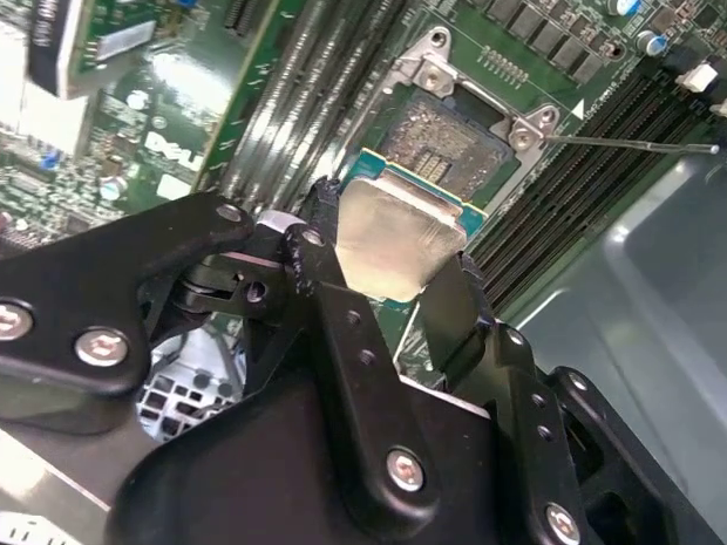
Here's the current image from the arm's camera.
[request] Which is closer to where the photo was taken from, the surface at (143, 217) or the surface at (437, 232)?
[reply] surface at (143, 217)
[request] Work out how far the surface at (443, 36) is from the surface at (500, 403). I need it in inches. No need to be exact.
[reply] 6
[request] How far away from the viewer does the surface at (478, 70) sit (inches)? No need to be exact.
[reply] 7
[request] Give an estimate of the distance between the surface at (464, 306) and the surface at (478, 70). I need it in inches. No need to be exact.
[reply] 4
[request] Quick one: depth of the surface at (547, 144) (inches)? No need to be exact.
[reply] 8
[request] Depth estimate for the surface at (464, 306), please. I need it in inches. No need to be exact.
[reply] 5
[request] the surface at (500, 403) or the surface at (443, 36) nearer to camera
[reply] surface at (500, 403)
